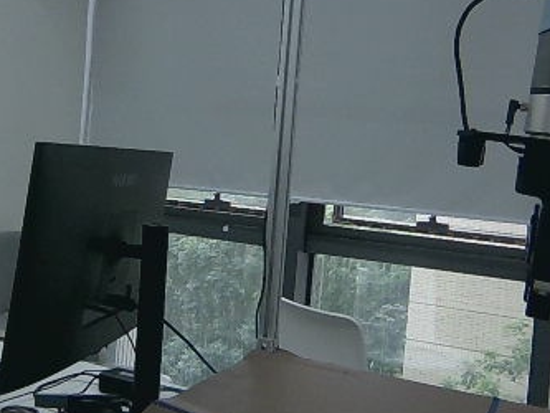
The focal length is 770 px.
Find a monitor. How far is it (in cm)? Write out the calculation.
Position in the image: (90, 270)
Edges: (81, 358), (102, 148)
Apparent size = √((102 − 81)² + (358 − 148)²) = 211 px
Real size ≈ 31.1 cm
Distance from the camera = focal length × real size / apparent size = 770 × 31.1 / 211 = 113.5 cm
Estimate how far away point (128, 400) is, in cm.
119.8
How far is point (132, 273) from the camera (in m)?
1.273
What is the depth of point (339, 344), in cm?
202.3
